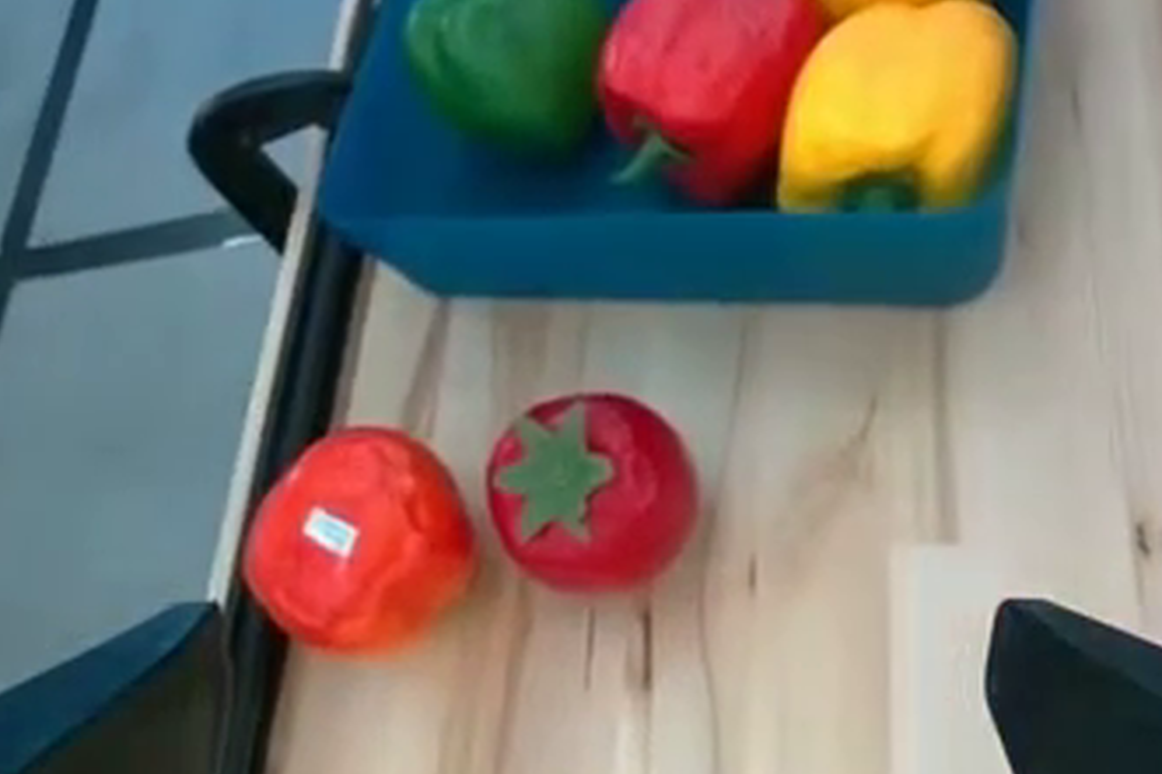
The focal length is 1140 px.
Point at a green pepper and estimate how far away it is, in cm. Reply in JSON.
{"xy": [505, 15], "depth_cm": 42.8}
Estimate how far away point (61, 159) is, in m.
2.09
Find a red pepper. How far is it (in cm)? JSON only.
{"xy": [715, 33], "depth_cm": 38.9}
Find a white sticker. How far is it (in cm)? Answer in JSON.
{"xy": [327, 527], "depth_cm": 38.3}
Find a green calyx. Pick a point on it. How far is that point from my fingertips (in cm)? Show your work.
Where the fingertips would meet: at (609, 661), depth: about 11.0 cm
Green calyx: at (558, 471), depth: about 35.4 cm
Ahead = object depth - fingertip depth = 35.4 - 11.0 = 24.4 cm
Right of the fingertips: about 0.7 cm
Down from the fingertips: about -1.7 cm
Distance = sqrt(ahead^2 + right^2 + down^2) = sqrt(24.4^2 + 0.7^2 + (-1.7)^2) = 24.5 cm
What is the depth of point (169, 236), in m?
1.87
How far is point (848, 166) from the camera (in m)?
0.36
